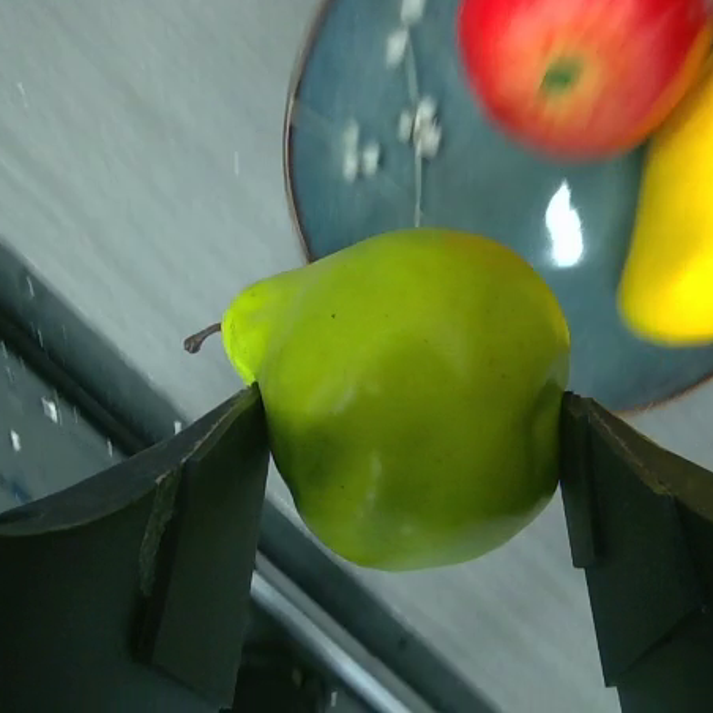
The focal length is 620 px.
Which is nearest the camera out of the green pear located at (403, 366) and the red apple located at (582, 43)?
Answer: The green pear
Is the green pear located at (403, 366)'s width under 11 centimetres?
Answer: Yes
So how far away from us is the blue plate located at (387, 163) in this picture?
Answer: 24.6 centimetres
